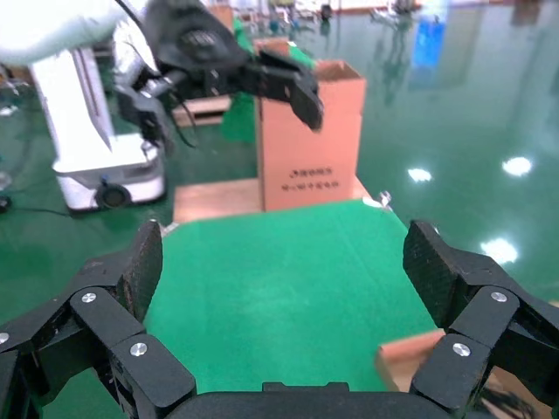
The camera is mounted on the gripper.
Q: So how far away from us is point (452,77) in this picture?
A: About 202.7 centimetres.
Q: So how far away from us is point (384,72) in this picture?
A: About 214.6 centimetres.
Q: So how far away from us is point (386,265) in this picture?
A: About 81.9 centimetres.
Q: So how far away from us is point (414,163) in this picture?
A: About 123.7 centimetres.
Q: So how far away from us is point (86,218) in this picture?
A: About 123.2 centimetres.
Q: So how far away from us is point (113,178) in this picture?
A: About 122.3 centimetres.
